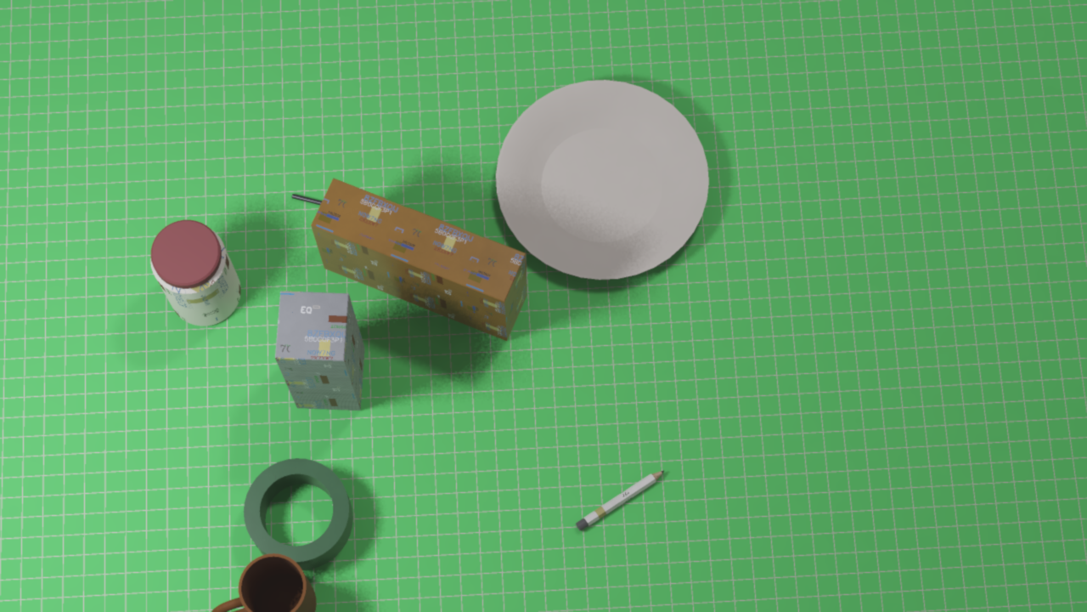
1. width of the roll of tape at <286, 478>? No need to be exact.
I'd say 0.1 m.
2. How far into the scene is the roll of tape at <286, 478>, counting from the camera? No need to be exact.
2.2 m, roughly.
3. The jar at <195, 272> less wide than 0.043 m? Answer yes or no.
No.
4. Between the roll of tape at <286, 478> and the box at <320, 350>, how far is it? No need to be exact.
Around 0.2 m, point to point.
